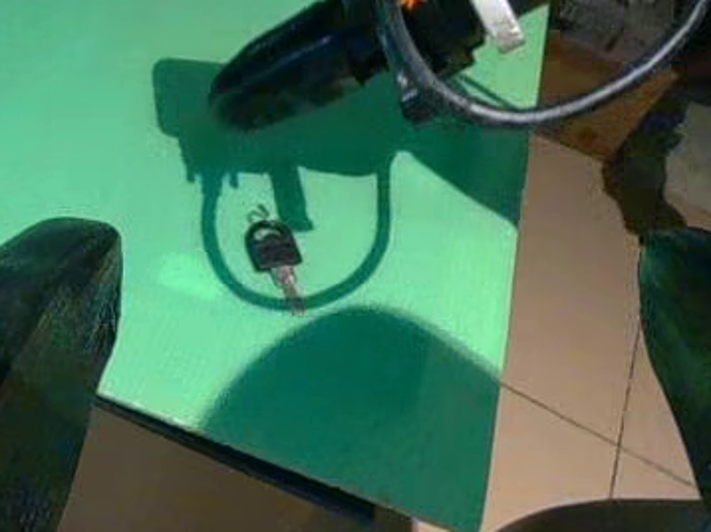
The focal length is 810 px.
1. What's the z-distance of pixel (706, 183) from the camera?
around 126 centimeters
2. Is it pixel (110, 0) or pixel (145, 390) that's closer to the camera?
pixel (145, 390)
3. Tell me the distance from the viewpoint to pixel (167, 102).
around 35 centimeters
